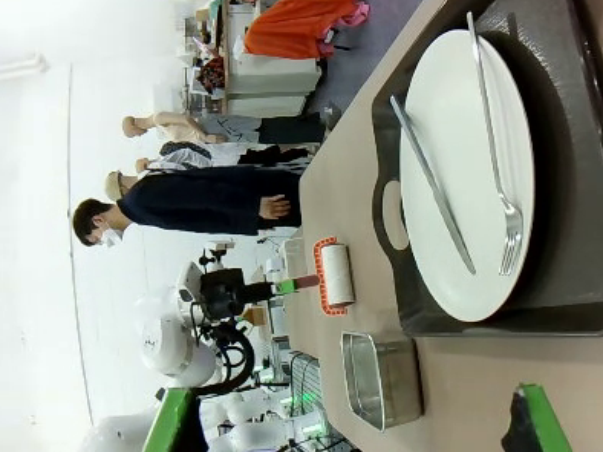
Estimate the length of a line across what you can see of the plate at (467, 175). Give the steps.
Physical span ≈ 25.6 cm
Opposite edges: (460, 29), (473, 320)
Span in the image = √((473 - 460)² + (320 - 29)²) = 291 px
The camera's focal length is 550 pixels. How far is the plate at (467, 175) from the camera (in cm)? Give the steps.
Depth = focal length · physical span / span in the image = 550 · 25.6 / 291 = 48.4 cm
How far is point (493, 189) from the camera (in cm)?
44.5
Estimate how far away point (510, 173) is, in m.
0.409
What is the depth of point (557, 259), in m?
0.392
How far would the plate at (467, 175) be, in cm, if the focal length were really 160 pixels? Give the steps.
Depth = focal length · physical span / span in the image = 160 · 25.6 / 291 = 14.1 cm
